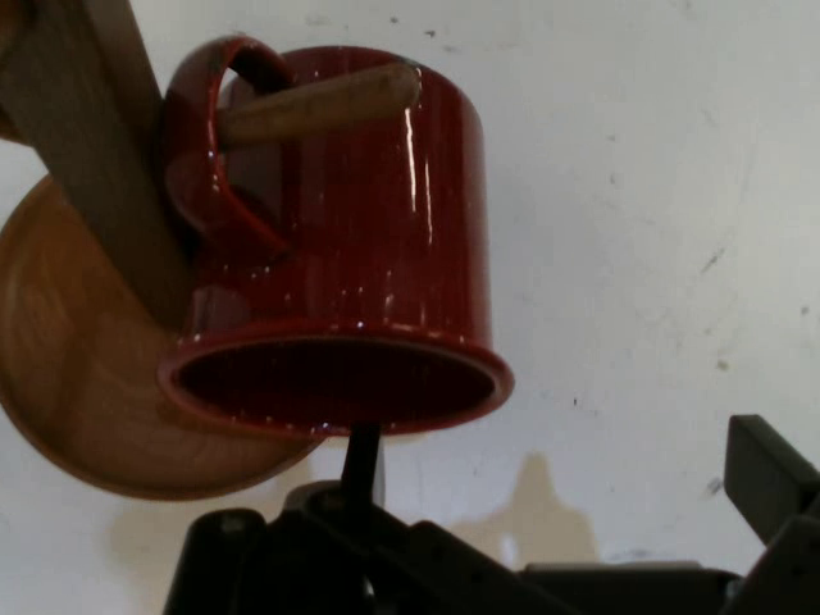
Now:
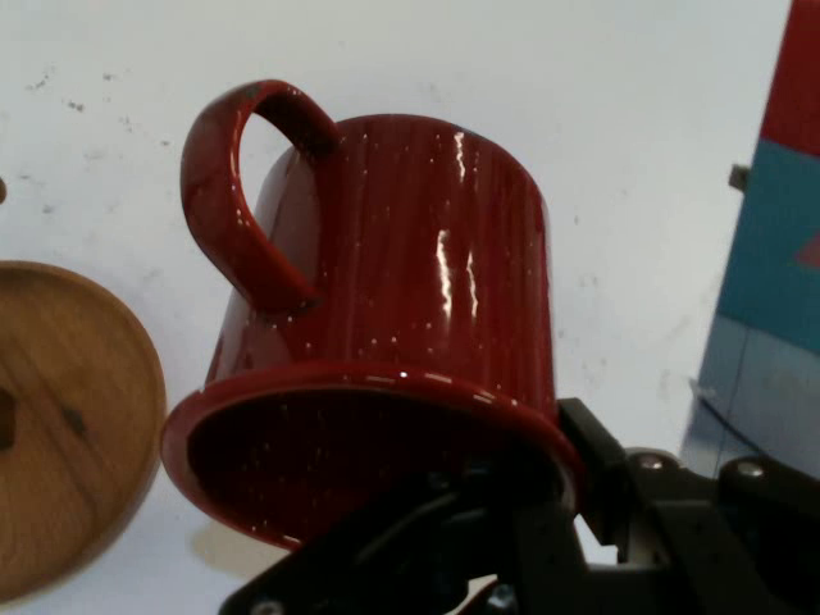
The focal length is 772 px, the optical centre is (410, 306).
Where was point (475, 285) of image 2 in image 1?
moved
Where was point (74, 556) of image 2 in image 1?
[294, 454]
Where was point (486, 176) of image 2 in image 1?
moved
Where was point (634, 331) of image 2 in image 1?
out of view
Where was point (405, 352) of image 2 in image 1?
moved
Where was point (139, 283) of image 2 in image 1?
hidden
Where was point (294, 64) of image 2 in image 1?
out of view
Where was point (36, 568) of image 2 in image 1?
[254, 459]
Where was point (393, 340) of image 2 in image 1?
moved
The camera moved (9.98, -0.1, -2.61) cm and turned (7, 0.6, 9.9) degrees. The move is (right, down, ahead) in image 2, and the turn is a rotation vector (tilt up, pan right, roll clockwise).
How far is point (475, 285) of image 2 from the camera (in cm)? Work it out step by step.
Same point in image 1: it moved, so can't triangulate
Depth by eye ≈ 14.7 cm
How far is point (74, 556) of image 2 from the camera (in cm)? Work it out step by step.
Same point in image 1: (294, 454)
Lens distortion: small
Without the rotation = (294, 454) rotated by (-7, -0.6, -9.9) degrees = (318, 574)
Parallax in x = 318 − 74 = 244 px
Pixels from centre = 318 − 410 = -92 px
Depth = (focal length × move right − pixels from centre × move ahead) / parallax = (772 × 9.98 − (-92) × (-2.61)) / 244 = (7704.56 − 240.12) / 244 = 7464.44 / 244 = 30.6 cm
